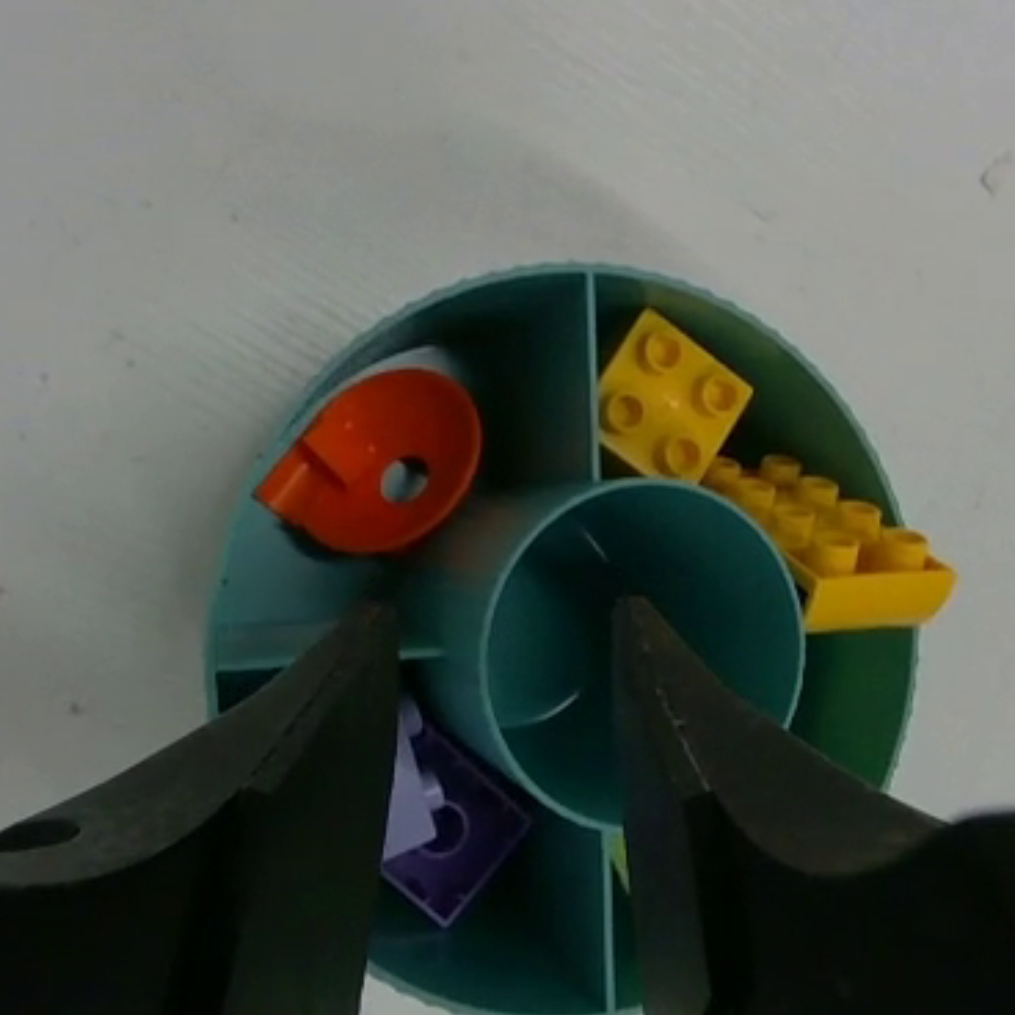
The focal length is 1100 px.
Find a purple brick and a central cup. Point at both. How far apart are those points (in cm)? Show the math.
Purple brick: at (478, 820), depth ≈ 25.0 cm
Central cup: at (541, 655), depth ≈ 28.0 cm
Gap across the image ≈ 3.6 cm
Depth gap = 28.0 − 25.0 = 3.0 cm
Total distance = √(gap across the image² + depth gap²) = √(3.6² + 3.0²) = 4.7 cm
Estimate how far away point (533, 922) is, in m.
0.244
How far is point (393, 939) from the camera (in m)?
0.225
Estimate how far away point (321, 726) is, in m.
0.098
